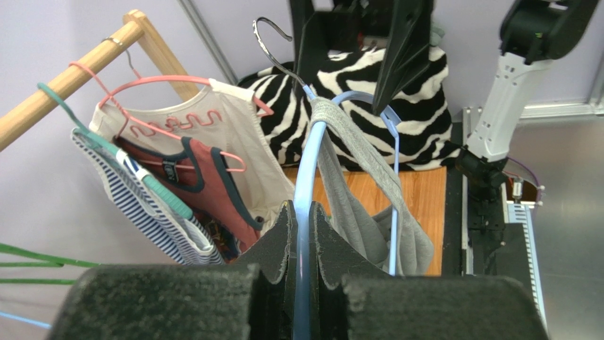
[request] Estimate depth: point x=177, y=216. Measure in centimeters. Answer in JSON.
[reply] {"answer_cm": 50.9}
[request] From this vantage point, how far off is point x=203, y=37 in centimeters? Answer in JSON.
[reply] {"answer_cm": 96.3}
[request] Compute the depth of point x=211, y=93 in camera coordinates. Measure in centimeters. Answer in JSON.
[reply] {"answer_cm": 55.1}
[request] What distance separates point x=96, y=127 from the camera in centimeters? Answer in JSON.
[reply] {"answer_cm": 62.8}
[request] quick q: point x=32, y=33 farther from cam than point x=250, y=38? Answer in JSON.
[reply] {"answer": false}
[request] camera to point x=565, y=158 distance pls
Measure in centimeters. Answer in JSON.
[reply] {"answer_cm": 69.7}
